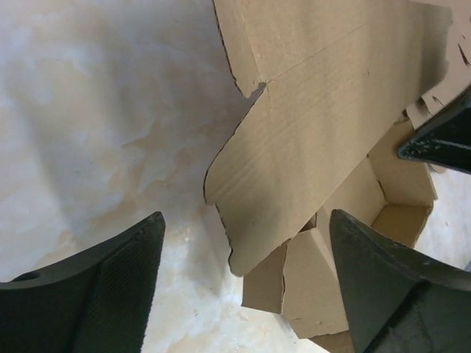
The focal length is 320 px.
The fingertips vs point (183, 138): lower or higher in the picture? lower
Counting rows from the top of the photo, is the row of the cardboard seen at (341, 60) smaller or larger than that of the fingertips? smaller
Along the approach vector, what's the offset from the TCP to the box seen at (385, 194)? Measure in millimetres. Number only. 120
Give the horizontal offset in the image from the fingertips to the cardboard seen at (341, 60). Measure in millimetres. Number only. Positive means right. 49
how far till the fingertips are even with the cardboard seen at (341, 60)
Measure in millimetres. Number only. 73
